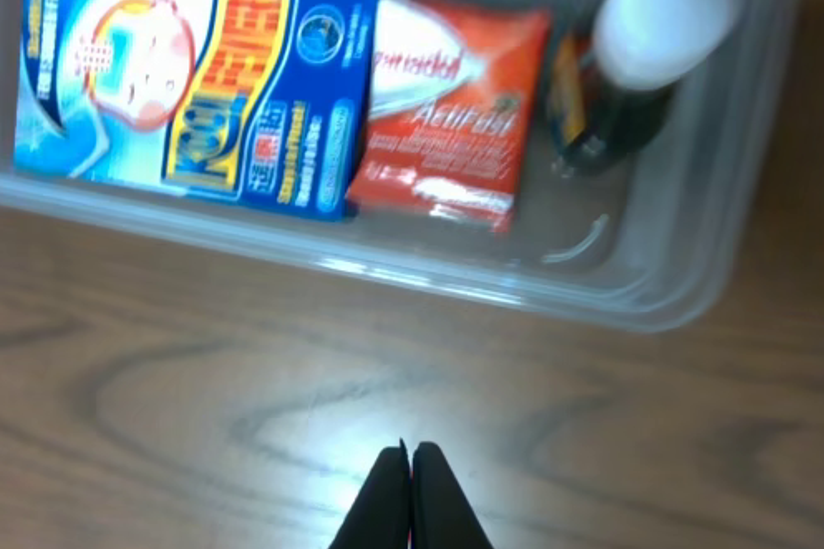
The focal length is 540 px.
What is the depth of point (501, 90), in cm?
20.9
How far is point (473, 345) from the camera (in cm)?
25.8
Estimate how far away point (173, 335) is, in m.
0.28
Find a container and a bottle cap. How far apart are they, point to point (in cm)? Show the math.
Container: at (610, 257), depth ≈ 24.6 cm
Bottle cap: at (659, 29), depth ≈ 13.8 cm
Gap in the image plane ≈ 6.0 cm
Depth gap = 24.6 - 13.8 = 10.8 cm
Straight-line distance = √(gap in the image plane² + depth gap²) = √(6.0² + 10.8²) = 12.4 cm
